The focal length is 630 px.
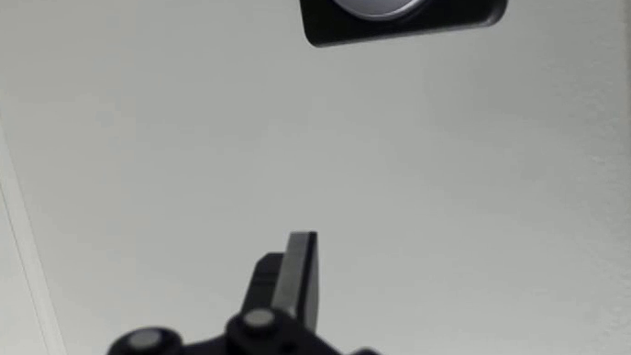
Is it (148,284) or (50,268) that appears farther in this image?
(50,268)

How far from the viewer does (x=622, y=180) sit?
14.8cm

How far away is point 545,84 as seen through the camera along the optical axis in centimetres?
15.7

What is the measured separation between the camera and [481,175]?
0.181 meters

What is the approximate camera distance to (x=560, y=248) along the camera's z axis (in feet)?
0.548

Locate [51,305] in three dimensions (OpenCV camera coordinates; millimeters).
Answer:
(-271, 133, 673)

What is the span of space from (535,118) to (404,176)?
5.6cm

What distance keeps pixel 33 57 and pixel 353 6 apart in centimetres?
43.9

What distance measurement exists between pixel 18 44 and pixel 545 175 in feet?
1.720

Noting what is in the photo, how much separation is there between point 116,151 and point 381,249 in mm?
340

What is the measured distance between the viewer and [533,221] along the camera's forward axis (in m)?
0.171

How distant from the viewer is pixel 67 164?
1.876ft

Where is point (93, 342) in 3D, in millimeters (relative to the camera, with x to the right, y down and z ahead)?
(-218, 163, 637)

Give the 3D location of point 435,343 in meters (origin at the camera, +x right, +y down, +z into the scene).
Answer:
(0.042, 0.058, 0.215)

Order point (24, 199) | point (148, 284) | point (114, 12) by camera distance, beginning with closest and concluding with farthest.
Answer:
point (114, 12), point (148, 284), point (24, 199)

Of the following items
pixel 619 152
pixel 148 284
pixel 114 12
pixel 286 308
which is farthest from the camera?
pixel 148 284

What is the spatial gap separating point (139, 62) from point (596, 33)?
37.3cm

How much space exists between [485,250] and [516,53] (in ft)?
0.201

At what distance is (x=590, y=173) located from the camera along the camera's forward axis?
15.4 centimetres

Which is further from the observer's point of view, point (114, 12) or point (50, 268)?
point (50, 268)

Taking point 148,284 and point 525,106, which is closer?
point 525,106

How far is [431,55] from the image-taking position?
0.602 ft

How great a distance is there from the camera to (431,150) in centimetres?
19.5
